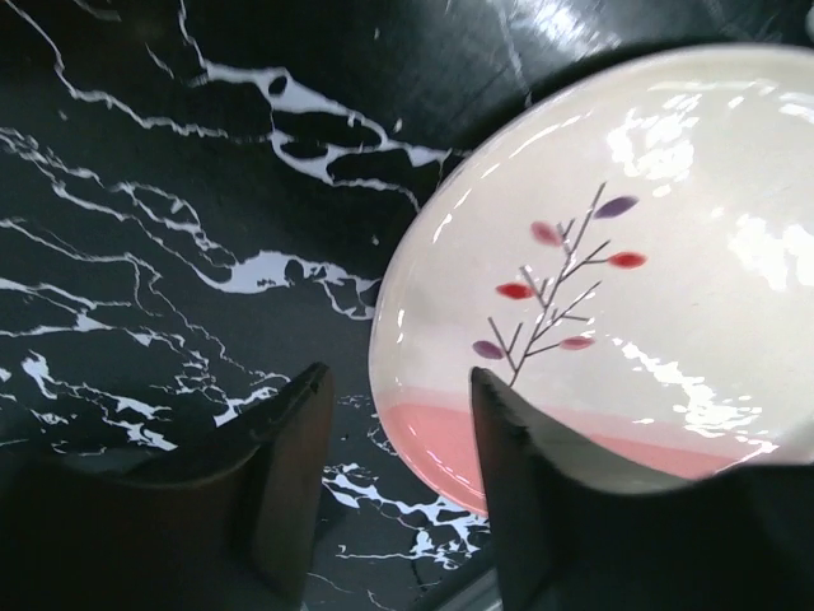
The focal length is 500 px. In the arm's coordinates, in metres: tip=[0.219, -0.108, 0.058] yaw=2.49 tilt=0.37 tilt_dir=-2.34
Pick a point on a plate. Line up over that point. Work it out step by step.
Plate: at (614, 257)
Where the gripper would land: (399, 315)
Gap right in the image ≈ 0.076 m
Gap up in the image ≈ 0.023 m
Image right, in the arm's axes = (cos(yaw), sin(yaw)) = (cos(2.49), sin(2.49)) = (-0.795, 0.606)
Image up, in the arm's axes = (-sin(yaw), cos(yaw)) = (-0.606, -0.795)
Move = gap right * image right + gap up * image up = 0.076 * (-0.795, 0.606) + 0.023 * (-0.606, -0.795) = (-0.074, 0.028) m
Target = tip + move = (0.219, -0.108) + (-0.074, 0.028) = (0.145, -0.080) m
Distance to move = sqrt((-0.074)^2 + 0.028^2) = 0.079 m
Lined up before the move (within 0.02 m)? 0.079 >= 0.02, so no
